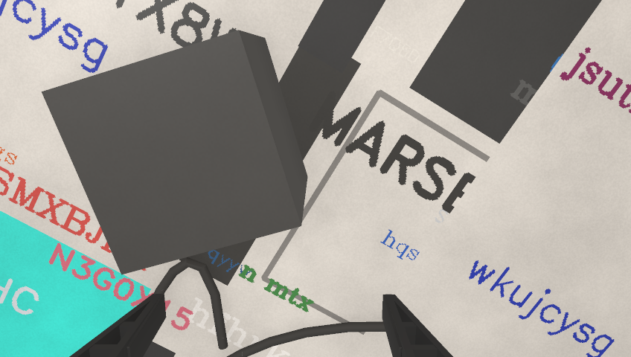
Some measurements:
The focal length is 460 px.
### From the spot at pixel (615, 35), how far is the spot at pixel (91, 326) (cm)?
24.7

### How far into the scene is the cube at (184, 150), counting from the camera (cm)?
12.8

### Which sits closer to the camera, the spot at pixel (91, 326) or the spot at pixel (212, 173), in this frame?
spot at pixel (212, 173)

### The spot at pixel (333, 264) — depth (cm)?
19.8

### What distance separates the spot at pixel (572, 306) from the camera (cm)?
20.1

